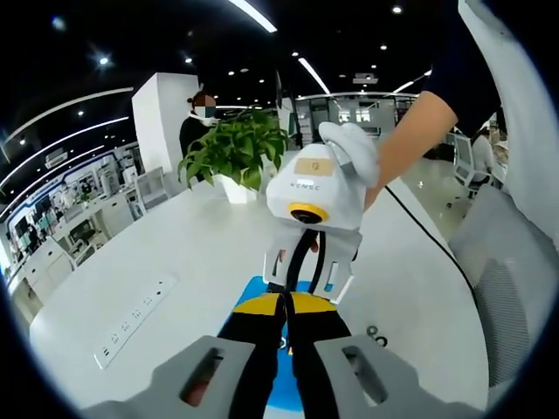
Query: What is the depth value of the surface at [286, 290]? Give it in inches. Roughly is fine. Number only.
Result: 6
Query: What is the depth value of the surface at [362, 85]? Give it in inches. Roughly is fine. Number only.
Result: 178
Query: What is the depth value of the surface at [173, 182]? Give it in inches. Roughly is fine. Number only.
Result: 98
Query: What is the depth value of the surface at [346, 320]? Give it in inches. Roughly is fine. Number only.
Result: 8
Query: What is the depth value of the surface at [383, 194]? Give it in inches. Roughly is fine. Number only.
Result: 22
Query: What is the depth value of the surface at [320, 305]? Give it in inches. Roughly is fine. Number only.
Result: 3
